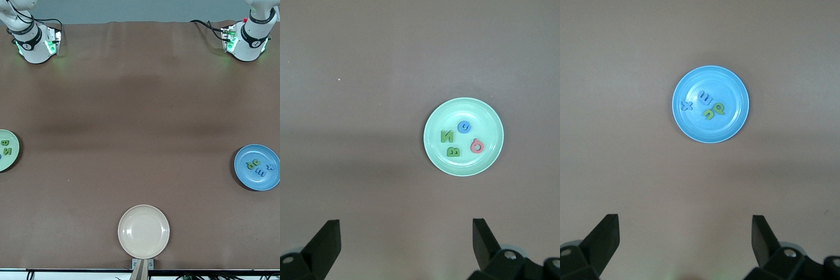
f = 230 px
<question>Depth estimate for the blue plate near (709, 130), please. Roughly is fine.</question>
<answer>The camera is 0.61 m from the blue plate near (709, 130).</answer>
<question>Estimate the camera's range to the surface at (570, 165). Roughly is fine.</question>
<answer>About 0.65 m.</answer>
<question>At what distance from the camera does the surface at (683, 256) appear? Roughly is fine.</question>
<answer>It's 0.68 m away.</answer>
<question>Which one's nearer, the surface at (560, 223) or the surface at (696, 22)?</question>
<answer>That's the surface at (696, 22).</answer>
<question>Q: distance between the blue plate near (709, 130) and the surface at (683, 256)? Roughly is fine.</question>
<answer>About 0.39 m.</answer>
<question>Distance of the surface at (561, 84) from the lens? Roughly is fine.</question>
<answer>Close to 0.62 m.</answer>
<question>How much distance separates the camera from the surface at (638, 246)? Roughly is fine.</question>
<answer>The camera is 0.68 m from the surface at (638, 246).</answer>
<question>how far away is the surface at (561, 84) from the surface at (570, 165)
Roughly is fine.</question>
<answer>Estimated: 0.23 m.</answer>
